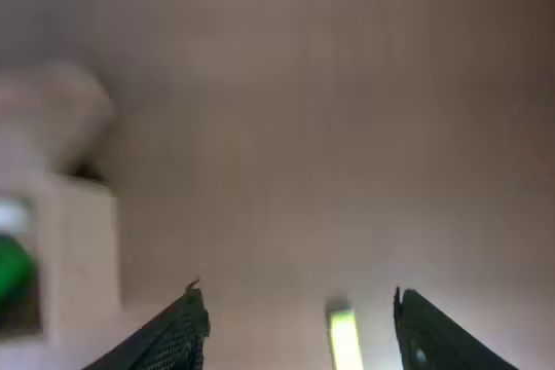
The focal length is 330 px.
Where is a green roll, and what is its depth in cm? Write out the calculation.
Position in the image: (5, 263)
Edge pixels: (5, 235), (5, 302)
Size in the image = 302 - 235 = 67 px
Physical size ~ 6.6 cm
Depth = focal length * physical size / size in the image = 330 * 6.6 / 67 = 32.5 cm
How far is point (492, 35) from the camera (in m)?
0.41
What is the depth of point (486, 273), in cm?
36.9
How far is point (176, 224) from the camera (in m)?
0.38
